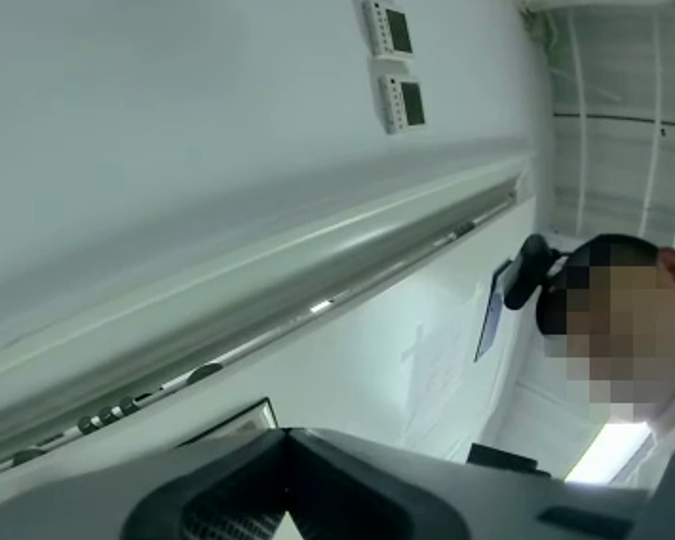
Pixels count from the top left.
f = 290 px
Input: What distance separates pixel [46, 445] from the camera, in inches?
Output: 6.0
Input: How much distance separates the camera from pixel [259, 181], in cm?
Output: 27.9
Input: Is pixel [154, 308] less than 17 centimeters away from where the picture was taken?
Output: No.
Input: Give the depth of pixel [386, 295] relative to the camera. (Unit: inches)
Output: 16.2
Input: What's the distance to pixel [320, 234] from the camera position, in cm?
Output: 33.0
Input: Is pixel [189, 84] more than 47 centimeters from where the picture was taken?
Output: No.
